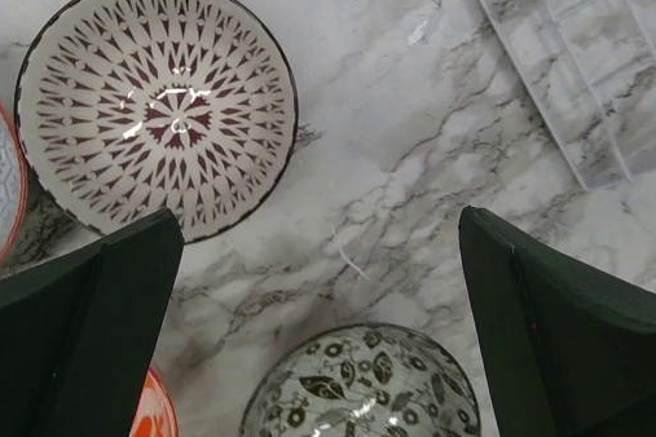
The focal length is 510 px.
Aligning the TCP with the white lattice bowl seen at 155,97 requires a shift to the left.
To be level with the white lattice bowl seen at 155,97, the gripper must still advance 106 mm.
Taken left-right from the claw, the dark leaf-patterned bowl seen at 371,392 is located 23 mm to the right.
